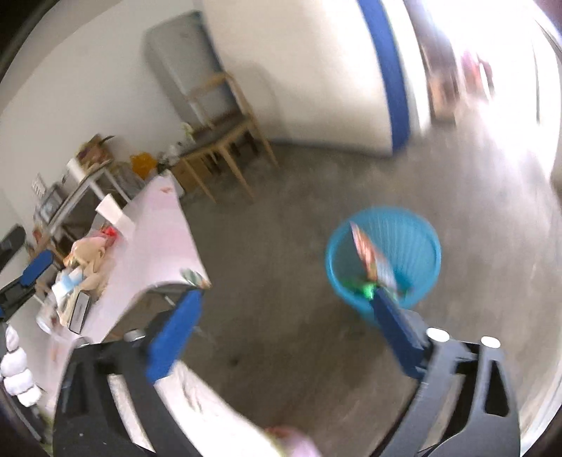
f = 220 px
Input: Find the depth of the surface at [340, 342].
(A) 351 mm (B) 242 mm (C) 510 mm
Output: C
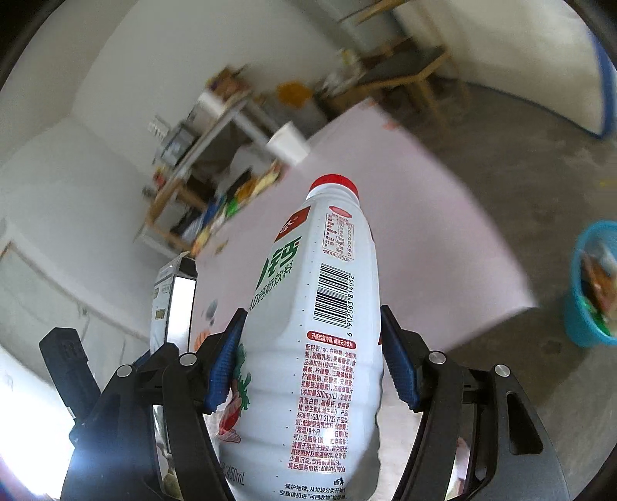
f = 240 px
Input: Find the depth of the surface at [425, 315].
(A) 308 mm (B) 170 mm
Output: B
